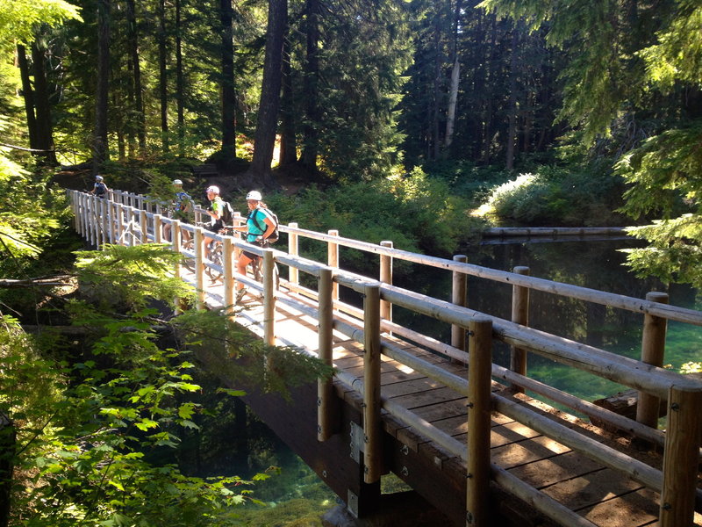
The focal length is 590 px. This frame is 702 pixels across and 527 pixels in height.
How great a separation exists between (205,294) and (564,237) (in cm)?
2351

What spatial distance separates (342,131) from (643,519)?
76.7 feet

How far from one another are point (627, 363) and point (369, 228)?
16.9m

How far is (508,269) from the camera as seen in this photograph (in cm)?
2091

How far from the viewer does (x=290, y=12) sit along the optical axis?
27922mm

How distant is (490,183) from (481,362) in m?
34.1

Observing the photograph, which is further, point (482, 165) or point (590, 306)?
point (482, 165)

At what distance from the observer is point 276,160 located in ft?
103

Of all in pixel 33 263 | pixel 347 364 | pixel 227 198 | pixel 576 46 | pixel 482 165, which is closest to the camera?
pixel 347 364

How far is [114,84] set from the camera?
2483 centimetres

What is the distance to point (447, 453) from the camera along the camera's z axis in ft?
11.7

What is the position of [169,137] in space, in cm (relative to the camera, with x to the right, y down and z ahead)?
(-632, -439, 2047)

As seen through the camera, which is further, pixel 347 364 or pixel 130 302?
pixel 347 364

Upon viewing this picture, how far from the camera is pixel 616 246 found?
25.3 meters

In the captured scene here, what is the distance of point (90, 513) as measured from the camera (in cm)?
356

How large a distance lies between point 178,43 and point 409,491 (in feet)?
79.5

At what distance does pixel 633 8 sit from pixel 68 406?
32.8 feet

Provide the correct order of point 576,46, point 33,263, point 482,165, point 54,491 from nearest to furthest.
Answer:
1. point 54,491
2. point 576,46
3. point 33,263
4. point 482,165

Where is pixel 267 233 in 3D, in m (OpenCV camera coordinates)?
(-1.17, -0.42, 8.20)

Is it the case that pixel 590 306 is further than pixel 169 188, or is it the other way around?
pixel 590 306

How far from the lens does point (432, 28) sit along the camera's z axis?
146ft

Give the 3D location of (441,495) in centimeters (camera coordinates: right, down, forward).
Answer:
(56, 144, 365)

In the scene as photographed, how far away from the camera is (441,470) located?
11.6 feet
